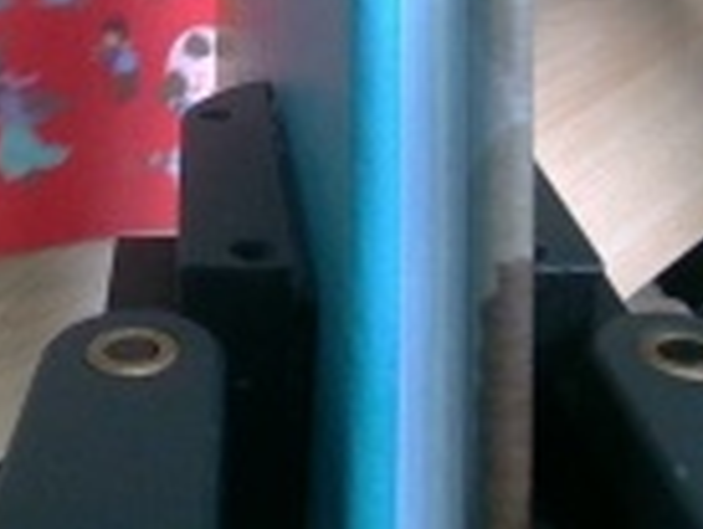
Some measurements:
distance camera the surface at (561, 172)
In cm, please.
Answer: 46 centimetres
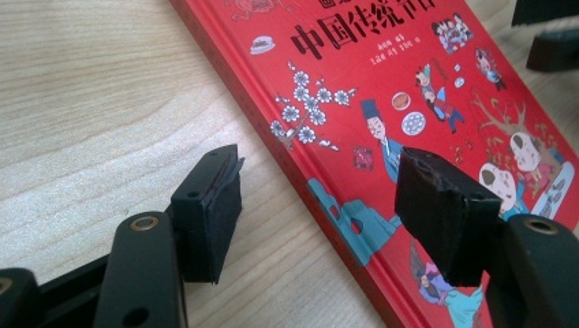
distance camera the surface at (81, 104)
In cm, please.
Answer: 10 centimetres
